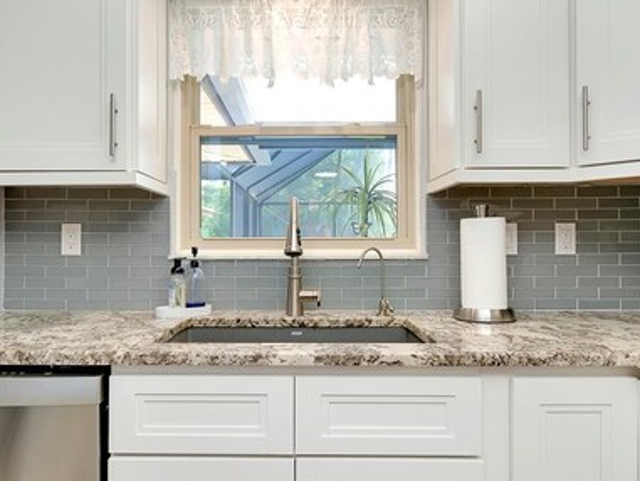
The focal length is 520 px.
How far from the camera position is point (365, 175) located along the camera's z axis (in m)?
2.17

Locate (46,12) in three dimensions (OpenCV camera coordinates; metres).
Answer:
(-0.89, -0.74, 1.62)

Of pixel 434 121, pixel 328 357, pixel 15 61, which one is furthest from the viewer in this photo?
pixel 434 121

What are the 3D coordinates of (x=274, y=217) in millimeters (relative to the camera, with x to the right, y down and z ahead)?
(-194, -97, 2159)

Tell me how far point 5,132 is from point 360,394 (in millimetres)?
1382

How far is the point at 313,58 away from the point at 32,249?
1.36m

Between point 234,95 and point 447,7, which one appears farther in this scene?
point 234,95

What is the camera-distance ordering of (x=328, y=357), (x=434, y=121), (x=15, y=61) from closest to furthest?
1. (x=328, y=357)
2. (x=15, y=61)
3. (x=434, y=121)

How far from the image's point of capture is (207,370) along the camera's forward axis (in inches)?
53.2

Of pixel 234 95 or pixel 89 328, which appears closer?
pixel 89 328

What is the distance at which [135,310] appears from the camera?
2.04 meters

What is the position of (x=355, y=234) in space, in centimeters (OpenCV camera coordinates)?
(14, -3, 215)

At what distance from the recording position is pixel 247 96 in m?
2.12

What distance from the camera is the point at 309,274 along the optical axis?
2070 millimetres

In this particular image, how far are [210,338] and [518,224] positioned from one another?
1.26m

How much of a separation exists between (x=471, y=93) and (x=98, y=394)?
1.42m

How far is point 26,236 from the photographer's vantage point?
2014 millimetres

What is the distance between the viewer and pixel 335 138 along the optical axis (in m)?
2.16

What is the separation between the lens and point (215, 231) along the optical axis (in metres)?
2.15

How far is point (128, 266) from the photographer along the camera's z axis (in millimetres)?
2040

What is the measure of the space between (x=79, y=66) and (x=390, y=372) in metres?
1.35

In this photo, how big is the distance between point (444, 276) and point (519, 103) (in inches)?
28.2

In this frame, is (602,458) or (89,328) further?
(89,328)
